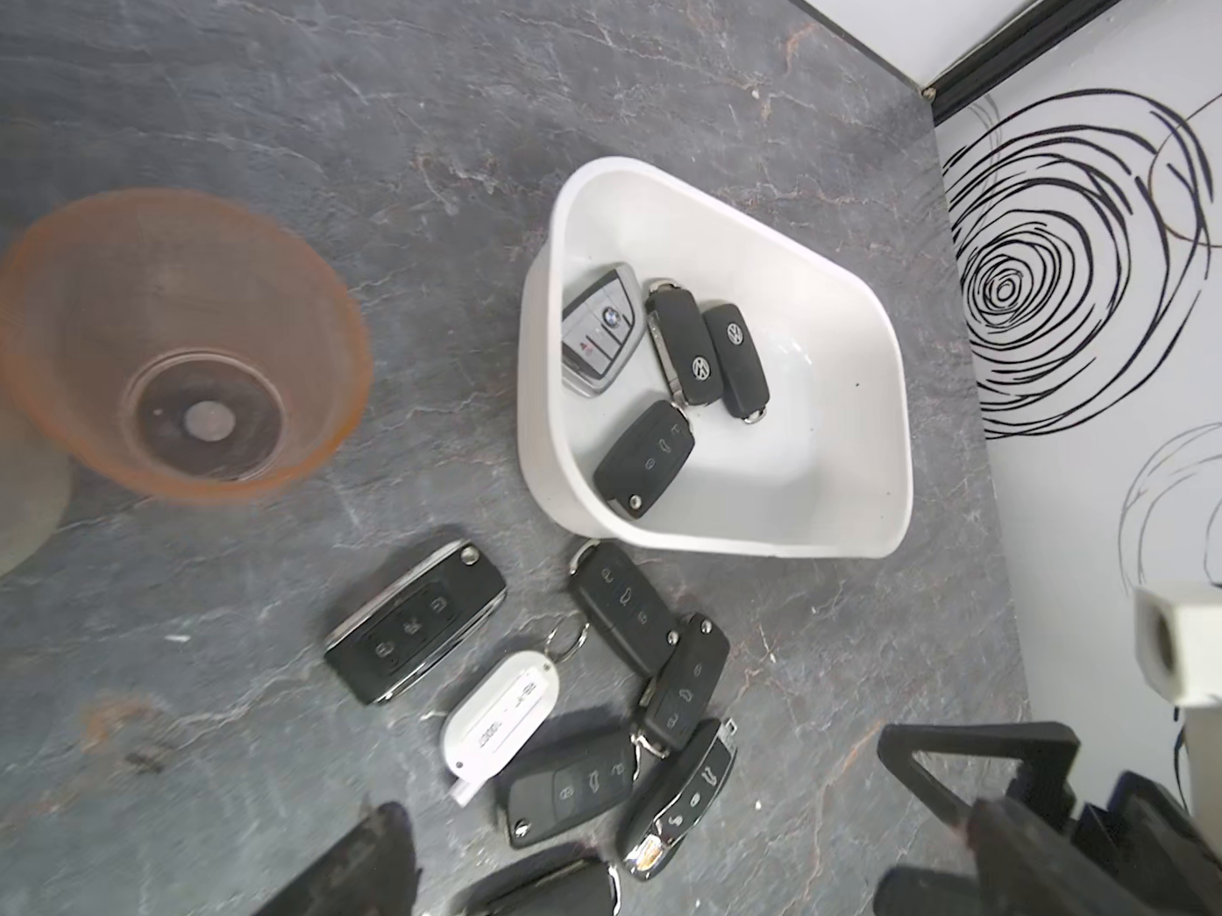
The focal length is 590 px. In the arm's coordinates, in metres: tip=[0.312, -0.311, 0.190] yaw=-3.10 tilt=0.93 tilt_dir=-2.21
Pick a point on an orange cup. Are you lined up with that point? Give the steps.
Orange cup: pixel (174, 344)
Spot straight below the gripper: (394, 708)
Gap right in the picture ≈ -0.081 m
Gap up in the picture ≈ 0.118 m
Picture right, in the arm's axes = (cos(yaw), sin(yaw)) = (cos(-3.10), sin(-3.10)) = (-0.999, -0.042)
Picture up, in the arm's axes = (-sin(yaw), cos(yaw)) = (0.042, -0.999)
Move = gap right × picture right + gap up × picture up = -0.081 × (-0.999, -0.042) + 0.118 × (0.042, -0.999) = (0.086, -0.114) m
Target = tip + move = (0.312, -0.311) + (0.086, -0.114) = (0.398, -0.425) m
Distance to move = √(0.086² + (-0.114)²) = 0.143 m
Lined up (within 0.02 m)? 0.143 ≥ 0.02, so no
